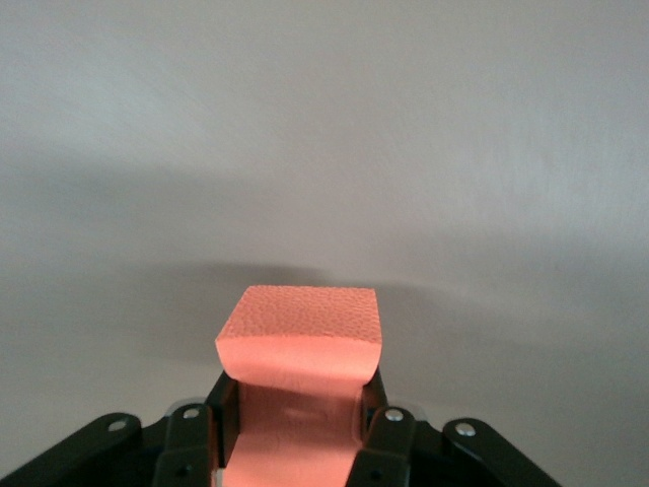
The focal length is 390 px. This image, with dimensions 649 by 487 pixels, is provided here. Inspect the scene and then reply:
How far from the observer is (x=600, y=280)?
0.241m

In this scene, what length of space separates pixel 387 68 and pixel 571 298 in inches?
7.09

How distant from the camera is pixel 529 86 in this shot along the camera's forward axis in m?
0.224

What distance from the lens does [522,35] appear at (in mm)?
219

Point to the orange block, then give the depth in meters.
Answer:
(299,330), 0.141 meters

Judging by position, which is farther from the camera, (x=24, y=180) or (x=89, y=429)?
(x=24, y=180)

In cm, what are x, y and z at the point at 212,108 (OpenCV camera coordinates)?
(-6.8, -8.3, 23.2)

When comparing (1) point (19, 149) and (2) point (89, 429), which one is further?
(1) point (19, 149)

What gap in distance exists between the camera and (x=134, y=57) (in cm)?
22.8

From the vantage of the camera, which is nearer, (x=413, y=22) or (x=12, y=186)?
(x=413, y=22)

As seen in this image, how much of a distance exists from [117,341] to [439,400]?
21.6cm

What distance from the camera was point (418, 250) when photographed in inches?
9.51

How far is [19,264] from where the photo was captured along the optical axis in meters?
0.253

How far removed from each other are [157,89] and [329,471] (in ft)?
0.726

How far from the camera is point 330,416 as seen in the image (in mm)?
144

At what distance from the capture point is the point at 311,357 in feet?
0.452

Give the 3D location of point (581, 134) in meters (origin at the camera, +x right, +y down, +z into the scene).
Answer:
(0.148, -0.066, 0.227)

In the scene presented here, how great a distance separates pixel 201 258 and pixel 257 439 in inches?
5.18
